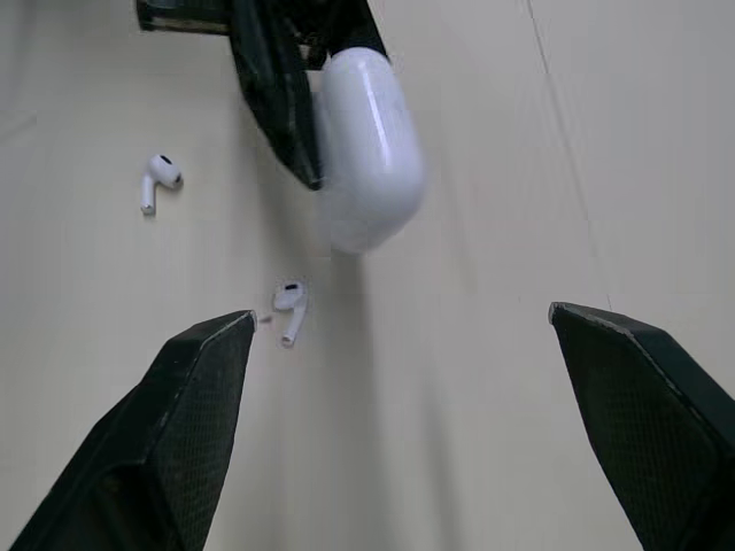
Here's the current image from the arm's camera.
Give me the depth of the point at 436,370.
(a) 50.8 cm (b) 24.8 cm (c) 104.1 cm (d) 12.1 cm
(b) 24.8 cm
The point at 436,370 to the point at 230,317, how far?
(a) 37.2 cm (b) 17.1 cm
(b) 17.1 cm
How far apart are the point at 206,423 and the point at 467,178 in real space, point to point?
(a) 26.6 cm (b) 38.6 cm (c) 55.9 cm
(a) 26.6 cm
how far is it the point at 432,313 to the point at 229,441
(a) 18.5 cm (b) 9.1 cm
(a) 18.5 cm
